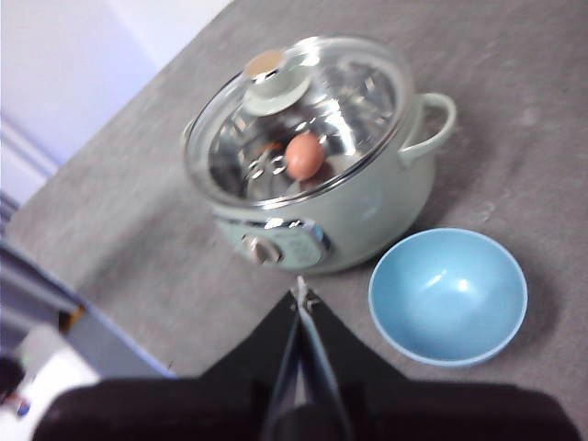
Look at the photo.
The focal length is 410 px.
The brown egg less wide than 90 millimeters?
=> yes
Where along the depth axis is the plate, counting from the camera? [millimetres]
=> ~376 millimeters
